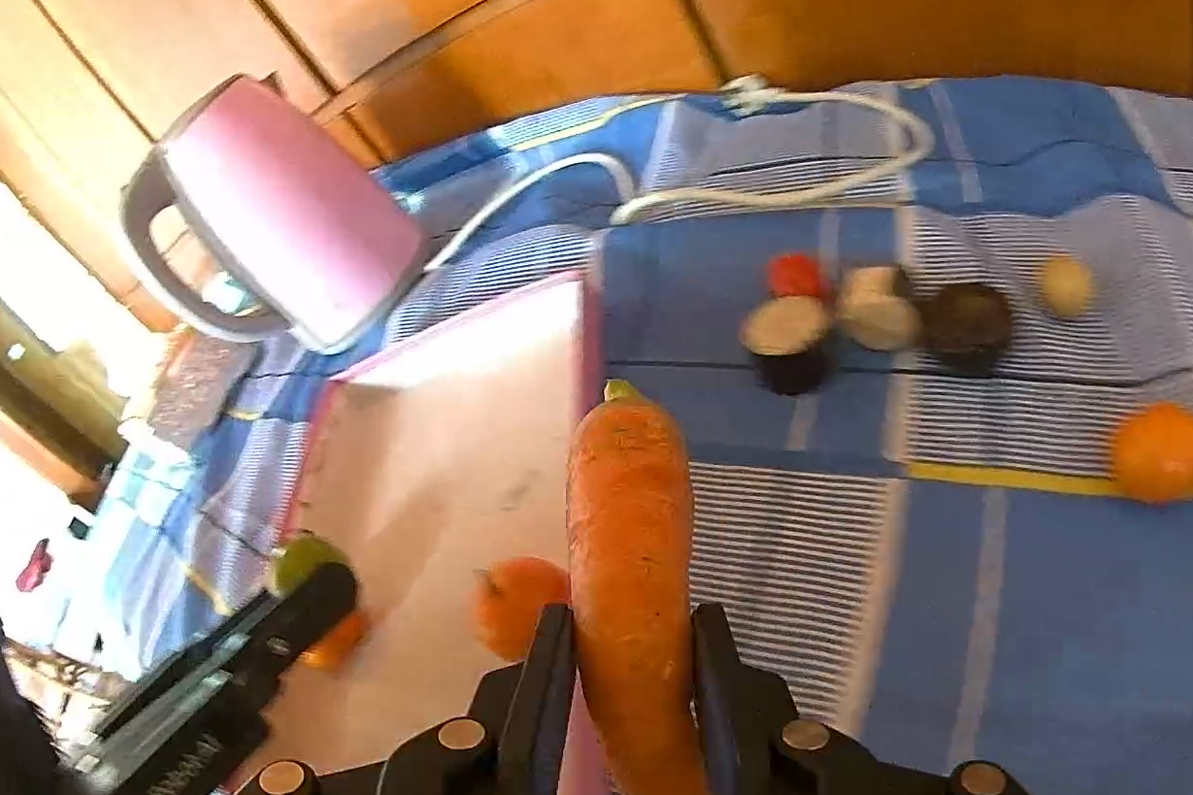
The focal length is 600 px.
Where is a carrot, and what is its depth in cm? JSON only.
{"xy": [630, 489], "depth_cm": 11.9}
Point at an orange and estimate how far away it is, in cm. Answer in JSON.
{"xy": [1142, 468], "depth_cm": 13.9}
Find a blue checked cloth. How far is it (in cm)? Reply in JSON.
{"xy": [1029, 604], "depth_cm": 15.2}
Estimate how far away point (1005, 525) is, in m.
0.170
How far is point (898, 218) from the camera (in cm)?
25.4
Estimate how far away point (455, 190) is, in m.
0.519
